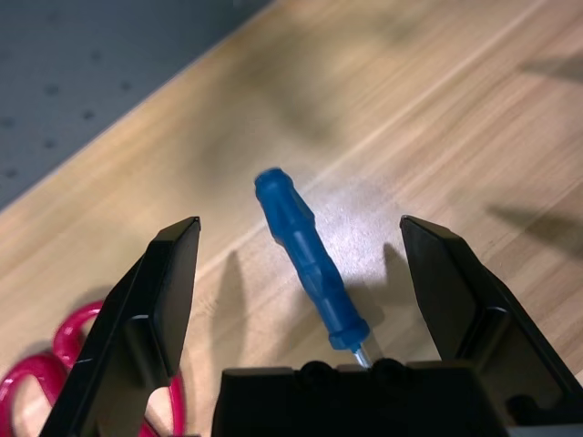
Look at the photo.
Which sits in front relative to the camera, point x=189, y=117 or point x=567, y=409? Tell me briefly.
Point x=567, y=409 sits closer.
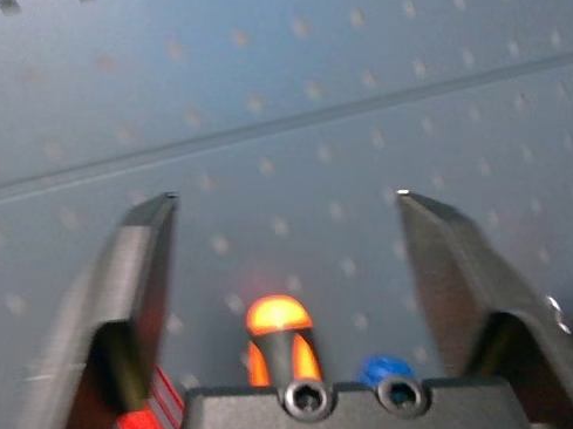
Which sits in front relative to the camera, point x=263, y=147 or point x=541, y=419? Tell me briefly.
Point x=541, y=419 sits closer.
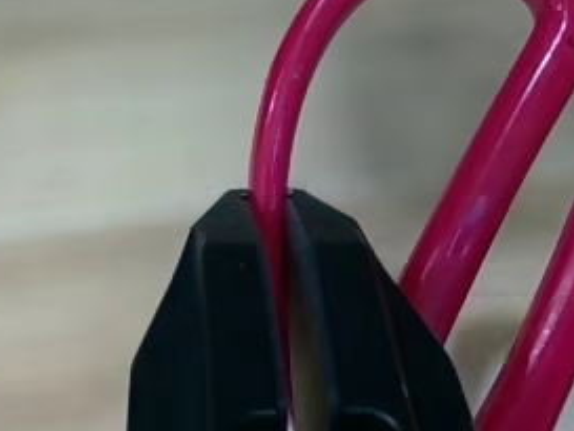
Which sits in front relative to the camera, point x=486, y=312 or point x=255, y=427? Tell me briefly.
Point x=255, y=427 sits closer.
